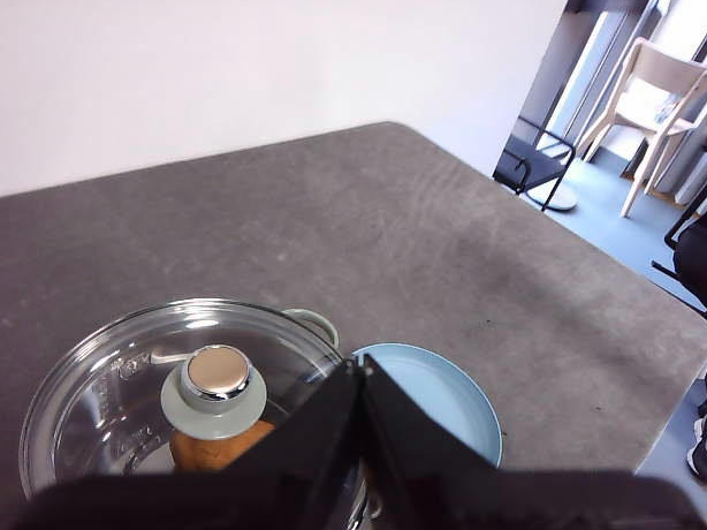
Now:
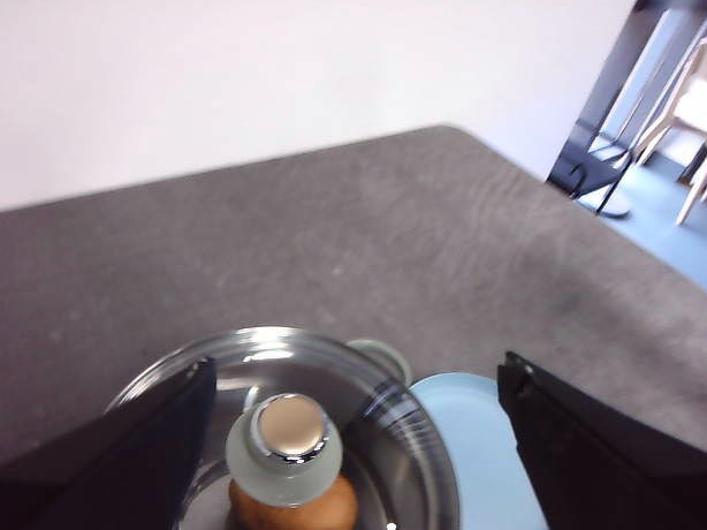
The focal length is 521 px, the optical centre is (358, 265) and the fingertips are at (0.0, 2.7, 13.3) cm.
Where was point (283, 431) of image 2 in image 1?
[211, 374]
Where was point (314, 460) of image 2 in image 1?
[239, 398]
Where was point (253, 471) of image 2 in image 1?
[187, 413]
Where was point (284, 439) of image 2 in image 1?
[212, 381]
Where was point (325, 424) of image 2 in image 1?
[248, 368]
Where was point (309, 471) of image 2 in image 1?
[235, 409]
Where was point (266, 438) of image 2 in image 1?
[196, 380]
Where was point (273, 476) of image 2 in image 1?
[204, 415]
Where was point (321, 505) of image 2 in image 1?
[248, 440]
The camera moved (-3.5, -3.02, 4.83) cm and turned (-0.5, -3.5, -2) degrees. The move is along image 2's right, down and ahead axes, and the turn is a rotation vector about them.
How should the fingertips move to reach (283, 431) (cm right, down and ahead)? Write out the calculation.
Match in image 1: (211, 374)
Lens distortion: small
Without the rotation = (211, 374) rotated by (0.5, 3.5, 2) degrees = (241, 363)
Parallax in y = 363 - 431 = -68 px
Pixels from centre = 363 - 265 = 98 px
Depth = (focal length * move down - pixels from centre * move ahead) / parallax = (521 * (-3.02) - 98 * 4.83) / (-68) = (-1573.42 - 473.34) / (-68) = -2046.76 / (-68) = 30.1 cm
Right of the camera = (x - centre x) * depth / focal length = (283 - 358) * 30.1 / 521 = -4.3 cm
Down from the camera = (y - centre y) * depth / focal length = (431 - 265) * 30.1 / 521 = 9.6 cm
From the fingertips = (right, down, depth) - fingertips = (-4.3, 9.6, 30.1) - (0.0, 2.7, 13.3) = (-4.3, 6.9, 16.8) cm
Between the fingers? no
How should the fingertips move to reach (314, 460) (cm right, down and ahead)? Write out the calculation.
Match in image 1: (239, 398)
Lens distortion: small
Without the rotation = (239, 398) rotated by (0.5, 3.5, 2) degrees = (268, 388)
Parallax in y = 388 - 460 = -72 px
Pixels from centre = 388 - 265 = 123 px
Depth = (focal length * move down - pixels from centre * move ahead) / parallax = (521 * (-3.02) - 123 * 4.83) / (-72) = (-1573.42 - 594.09) / (-72) = -2167.51 / (-72) = 30.1 cm
Right of the camera = (x - centre x) * depth / focal length = (314 - 358) * 30.1 / 521 = -2.5 cm
Down from the camera = (y - centre y) * depth / focal length = (460 - 265) * 30.1 / 521 = 11.3 cm
From the fingertips = (right, down, depth) - fingertips = (-2.5, 11.3, 30.1) - (0.0, 2.7, 13.3) = (-2.5, 8.6, 16.8) cm
Between the fingers? no
